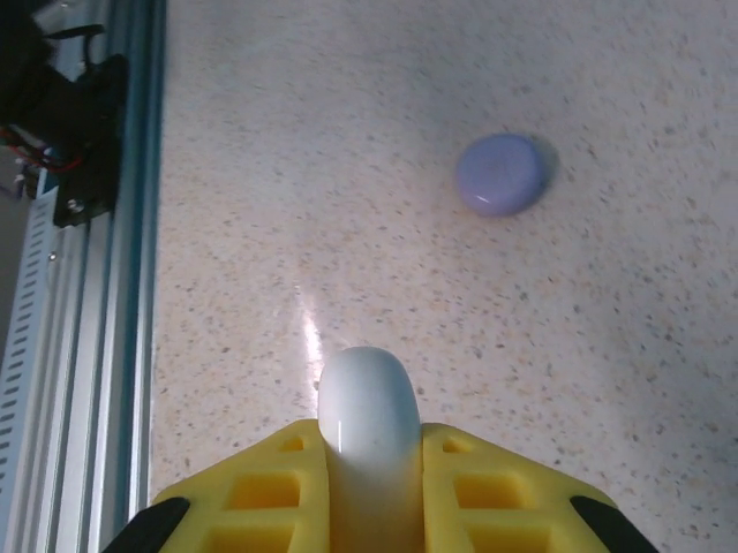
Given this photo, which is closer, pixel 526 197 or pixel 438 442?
pixel 438 442

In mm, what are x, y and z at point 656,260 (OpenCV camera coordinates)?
(140, -10, 220)

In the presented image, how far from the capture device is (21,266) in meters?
0.43

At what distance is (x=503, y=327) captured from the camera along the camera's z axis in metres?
0.24

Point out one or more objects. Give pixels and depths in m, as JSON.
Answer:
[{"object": "closed case", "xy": [367, 403], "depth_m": 0.085}, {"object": "pale purple round case", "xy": [502, 173], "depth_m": 0.245}]

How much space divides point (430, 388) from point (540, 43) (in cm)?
23.0

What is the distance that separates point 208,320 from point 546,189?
236mm

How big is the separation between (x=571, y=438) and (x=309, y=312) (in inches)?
6.38

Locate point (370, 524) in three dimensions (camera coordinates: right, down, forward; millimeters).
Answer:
(0, 41, 76)

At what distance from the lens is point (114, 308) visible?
0.36 metres

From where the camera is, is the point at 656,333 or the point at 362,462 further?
the point at 656,333

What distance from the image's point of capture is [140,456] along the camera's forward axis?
299 millimetres

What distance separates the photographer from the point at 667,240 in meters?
0.22

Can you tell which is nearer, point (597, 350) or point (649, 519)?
point (649, 519)

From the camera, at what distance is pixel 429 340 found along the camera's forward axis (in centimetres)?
25.0

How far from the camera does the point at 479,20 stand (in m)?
0.32

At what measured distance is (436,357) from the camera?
245mm

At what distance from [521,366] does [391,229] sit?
0.11 metres
